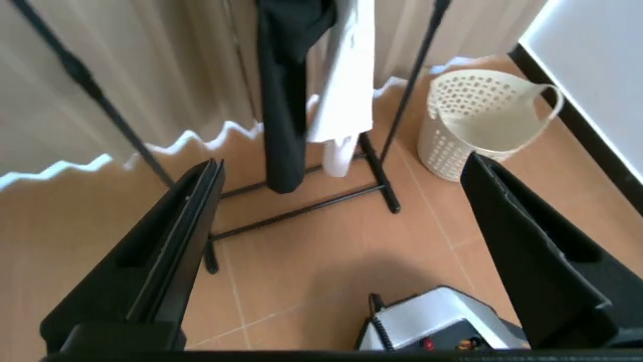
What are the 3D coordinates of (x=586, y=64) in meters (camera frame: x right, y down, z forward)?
(1.110, -0.481, 1.324)

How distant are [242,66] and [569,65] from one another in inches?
54.51

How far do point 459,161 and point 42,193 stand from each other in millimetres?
1641

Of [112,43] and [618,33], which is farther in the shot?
[618,33]

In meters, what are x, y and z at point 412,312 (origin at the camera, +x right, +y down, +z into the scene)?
(0.271, 0.375, 0.926)

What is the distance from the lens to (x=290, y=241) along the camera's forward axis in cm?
123.0

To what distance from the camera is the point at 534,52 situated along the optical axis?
152.3cm

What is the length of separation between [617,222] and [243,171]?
1464 mm

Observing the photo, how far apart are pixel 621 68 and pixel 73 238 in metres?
2.160

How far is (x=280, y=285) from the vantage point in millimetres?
1159

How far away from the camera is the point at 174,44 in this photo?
958mm

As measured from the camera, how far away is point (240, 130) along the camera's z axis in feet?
4.692

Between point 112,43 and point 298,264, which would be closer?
point 112,43

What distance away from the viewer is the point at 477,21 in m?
1.311

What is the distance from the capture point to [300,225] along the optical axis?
1260mm

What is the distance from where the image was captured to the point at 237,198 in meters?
1.297

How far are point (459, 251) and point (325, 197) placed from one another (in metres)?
0.549

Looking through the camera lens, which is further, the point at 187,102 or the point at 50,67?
the point at 187,102

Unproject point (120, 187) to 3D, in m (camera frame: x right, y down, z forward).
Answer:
(-0.805, 0.025, 1.317)

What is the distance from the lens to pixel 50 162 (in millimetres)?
1251

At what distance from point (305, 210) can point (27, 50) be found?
3.066 feet
